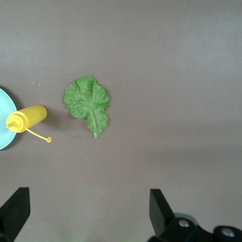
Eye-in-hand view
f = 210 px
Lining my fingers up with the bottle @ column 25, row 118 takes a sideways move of 16 centimetres left.
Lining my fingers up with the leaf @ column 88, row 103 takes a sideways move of 3 centimetres left.
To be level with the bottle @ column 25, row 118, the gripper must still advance 28 centimetres.
